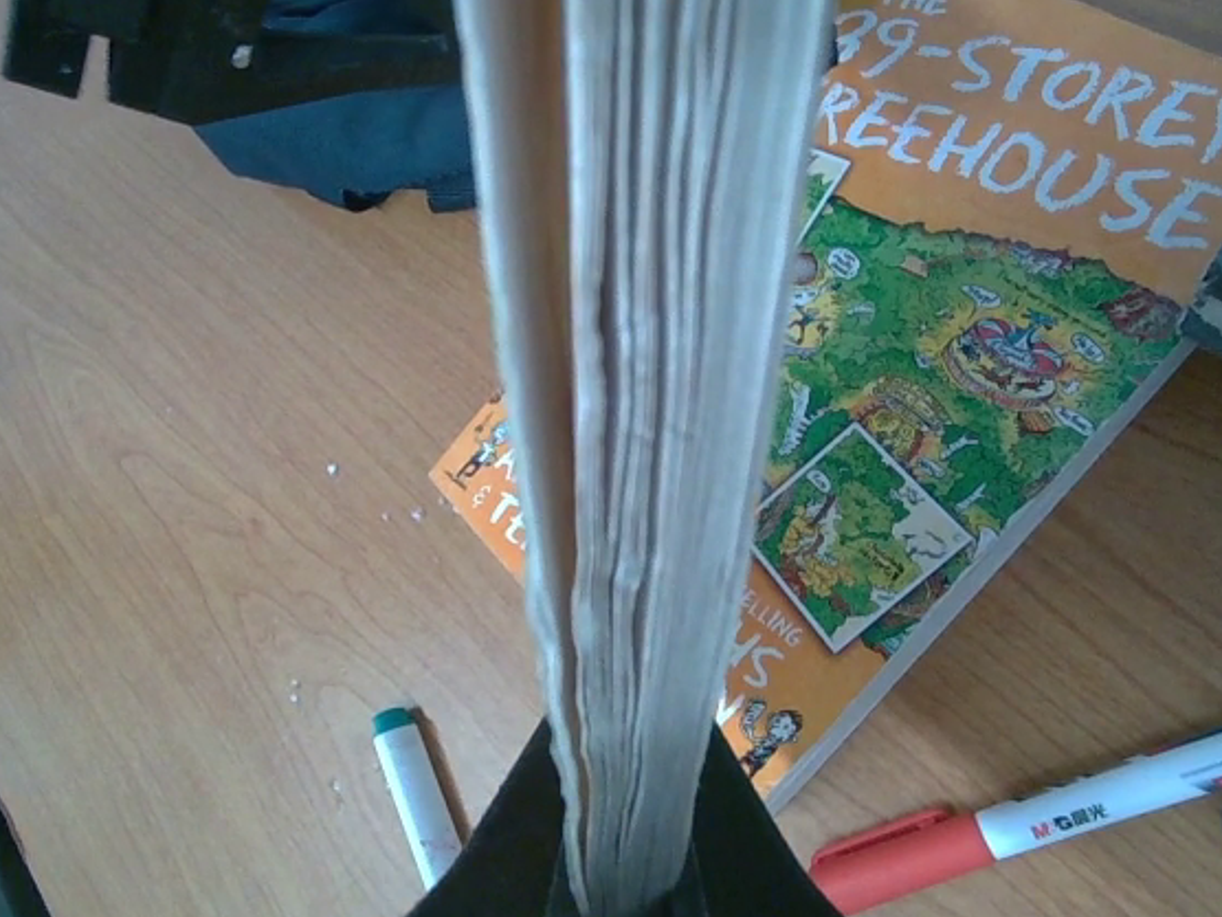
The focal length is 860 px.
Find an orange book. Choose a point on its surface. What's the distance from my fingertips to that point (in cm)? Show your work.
Where the fingertips would meet: at (623, 748), depth ≈ 9.5 cm
Orange book: at (1036, 170), depth ≈ 19.8 cm
Ahead = object depth - fingertip depth = 19.8 - 9.5 = 10.3 cm
Right of the fingertips ≈ 9.7 cm
Down from the fingertips ≈ -9.7 cm
Straight-line distance = √(ahead² + right² + down²) = √(10.3² + 9.7² + (-9.7)²) = 17.2 cm
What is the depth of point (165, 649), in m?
0.309
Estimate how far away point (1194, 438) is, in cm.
19.1
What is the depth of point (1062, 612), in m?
0.193
